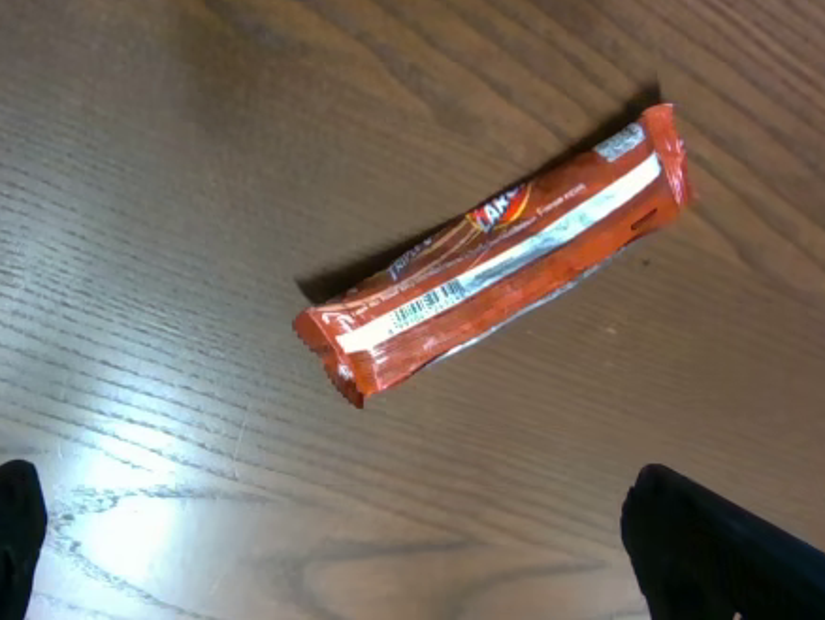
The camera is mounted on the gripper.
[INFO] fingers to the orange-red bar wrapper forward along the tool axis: 6.1 in
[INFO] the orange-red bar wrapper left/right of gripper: Right
